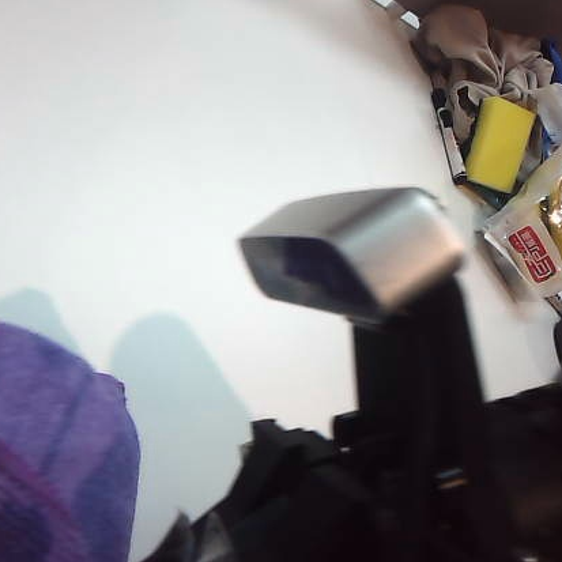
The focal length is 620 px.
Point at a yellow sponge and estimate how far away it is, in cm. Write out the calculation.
Position in the image: (504, 127)
Opposite edges: (485, 186), (510, 102)
Size in the image = √((510 − 485)² + (186 − 102)²) = 88 px
Real size ≈ 10.5 cm
Depth = focal length × real size ÷ size in the image = 620 × 10.5 ÷ 88 = 74.0 cm
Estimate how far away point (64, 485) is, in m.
0.26
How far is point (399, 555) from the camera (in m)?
0.14
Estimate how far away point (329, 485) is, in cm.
15.7
